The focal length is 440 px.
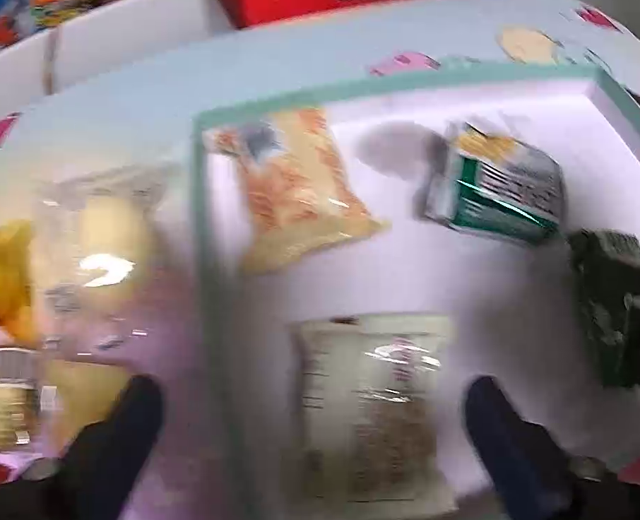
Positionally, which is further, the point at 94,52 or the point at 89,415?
the point at 94,52

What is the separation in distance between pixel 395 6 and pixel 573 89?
0.575ft

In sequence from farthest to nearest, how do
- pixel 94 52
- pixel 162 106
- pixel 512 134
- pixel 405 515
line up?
pixel 94 52, pixel 162 106, pixel 512 134, pixel 405 515

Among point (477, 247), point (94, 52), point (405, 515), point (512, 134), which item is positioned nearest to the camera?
point (405, 515)

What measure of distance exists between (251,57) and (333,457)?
279 mm

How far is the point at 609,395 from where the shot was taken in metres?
0.166

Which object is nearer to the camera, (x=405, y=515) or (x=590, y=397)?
(x=405, y=515)

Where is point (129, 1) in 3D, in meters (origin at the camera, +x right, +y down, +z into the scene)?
(-0.158, -0.217, 0.292)

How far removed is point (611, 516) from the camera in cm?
5.4

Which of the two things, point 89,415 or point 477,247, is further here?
point 477,247

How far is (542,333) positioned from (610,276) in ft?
0.151

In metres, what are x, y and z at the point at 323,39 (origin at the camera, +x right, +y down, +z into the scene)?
(0.003, -0.175, 0.313)

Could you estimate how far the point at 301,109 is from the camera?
0.238m

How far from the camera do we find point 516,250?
207 mm

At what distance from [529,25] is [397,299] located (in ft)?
1.002

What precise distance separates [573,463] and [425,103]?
23.2 centimetres

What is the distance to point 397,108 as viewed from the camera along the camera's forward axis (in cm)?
25.4

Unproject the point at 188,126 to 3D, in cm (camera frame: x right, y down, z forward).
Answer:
(-8.4, -8.6, 26.1)

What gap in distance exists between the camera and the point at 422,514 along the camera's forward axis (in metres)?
0.142

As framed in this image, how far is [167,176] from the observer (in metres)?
0.238

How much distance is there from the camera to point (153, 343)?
0.614 feet

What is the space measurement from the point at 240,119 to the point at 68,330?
0.141m

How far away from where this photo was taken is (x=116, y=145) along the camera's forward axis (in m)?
0.253
